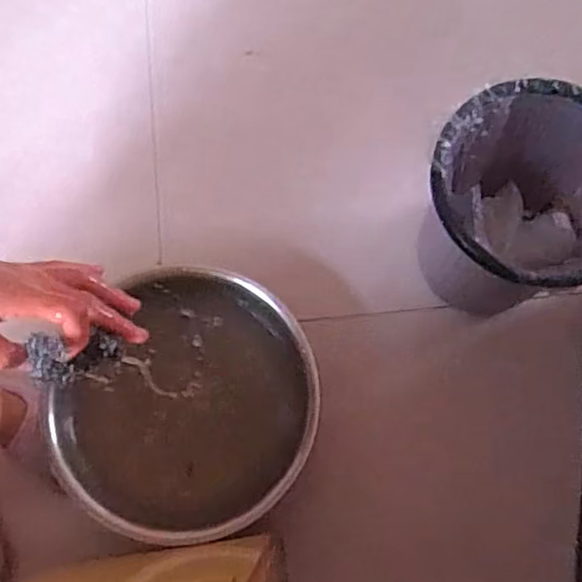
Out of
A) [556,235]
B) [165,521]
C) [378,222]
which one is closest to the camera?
[165,521]

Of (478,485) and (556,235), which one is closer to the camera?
(556,235)

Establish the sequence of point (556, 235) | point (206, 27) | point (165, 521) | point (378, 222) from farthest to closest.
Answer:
point (206, 27)
point (378, 222)
point (556, 235)
point (165, 521)

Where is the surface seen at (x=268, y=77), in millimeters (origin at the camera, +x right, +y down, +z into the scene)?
(-39, -366, 1110)

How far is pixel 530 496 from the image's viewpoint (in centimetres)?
104.3

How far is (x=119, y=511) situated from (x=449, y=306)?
57.5 centimetres

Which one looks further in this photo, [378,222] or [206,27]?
[206,27]

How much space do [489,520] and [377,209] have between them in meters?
0.559

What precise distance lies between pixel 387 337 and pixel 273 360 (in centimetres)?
21.3

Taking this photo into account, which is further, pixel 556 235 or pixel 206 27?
pixel 206 27

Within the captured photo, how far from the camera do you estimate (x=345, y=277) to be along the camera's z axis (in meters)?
1.033

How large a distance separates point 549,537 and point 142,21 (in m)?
1.114

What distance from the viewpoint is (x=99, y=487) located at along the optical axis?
82.0cm

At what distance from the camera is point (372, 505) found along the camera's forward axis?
1.092 m

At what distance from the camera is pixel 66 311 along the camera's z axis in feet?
1.359

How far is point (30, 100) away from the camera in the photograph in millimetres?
1094

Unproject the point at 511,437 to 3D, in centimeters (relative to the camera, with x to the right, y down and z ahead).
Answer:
(37.4, 24.8, 106.5)

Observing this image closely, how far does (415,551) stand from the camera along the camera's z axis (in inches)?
42.49

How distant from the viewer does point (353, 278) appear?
1030mm

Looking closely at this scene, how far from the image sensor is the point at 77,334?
1.371 feet

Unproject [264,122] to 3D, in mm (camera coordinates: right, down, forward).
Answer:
(-46, -284, 1088)

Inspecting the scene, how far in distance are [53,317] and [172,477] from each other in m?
0.500

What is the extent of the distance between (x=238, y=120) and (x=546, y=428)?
730 millimetres
